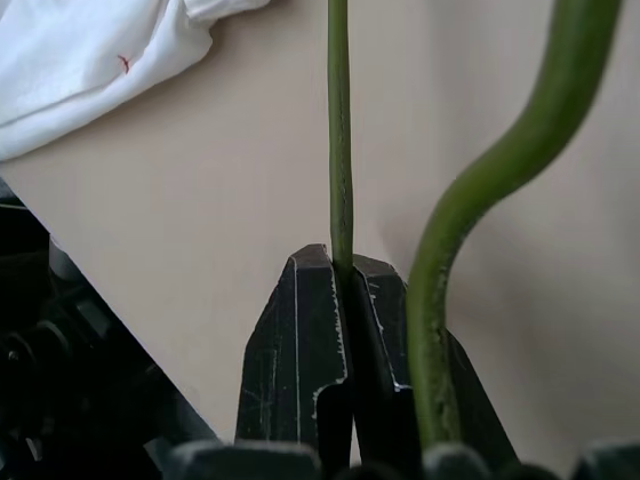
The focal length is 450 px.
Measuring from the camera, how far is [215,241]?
166 mm

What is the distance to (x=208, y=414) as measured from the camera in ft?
0.570

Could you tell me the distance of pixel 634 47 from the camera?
0.320ft

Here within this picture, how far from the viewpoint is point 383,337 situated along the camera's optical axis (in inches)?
2.50

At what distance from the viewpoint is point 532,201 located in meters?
0.109

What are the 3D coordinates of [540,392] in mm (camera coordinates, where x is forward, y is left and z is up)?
(110, -53, -36)

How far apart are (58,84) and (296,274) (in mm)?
190

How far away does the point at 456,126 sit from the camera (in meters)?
0.116

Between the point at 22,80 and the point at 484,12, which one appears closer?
the point at 484,12

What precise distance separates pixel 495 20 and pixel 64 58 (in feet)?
0.598

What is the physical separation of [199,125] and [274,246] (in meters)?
0.055

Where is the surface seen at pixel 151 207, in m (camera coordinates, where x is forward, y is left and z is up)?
(0.185, 0.070, 0.014)

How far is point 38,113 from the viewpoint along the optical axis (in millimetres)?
217

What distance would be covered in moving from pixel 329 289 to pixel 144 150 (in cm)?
14.0

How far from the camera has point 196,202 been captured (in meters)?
0.170

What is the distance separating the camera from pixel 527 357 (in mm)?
111

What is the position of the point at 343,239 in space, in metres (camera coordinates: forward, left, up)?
(0.087, -0.004, 0.000)

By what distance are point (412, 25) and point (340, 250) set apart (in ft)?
0.233

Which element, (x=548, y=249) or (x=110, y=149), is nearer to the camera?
(x=548, y=249)

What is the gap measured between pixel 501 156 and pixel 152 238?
0.519ft

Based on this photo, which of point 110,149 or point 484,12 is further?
point 110,149
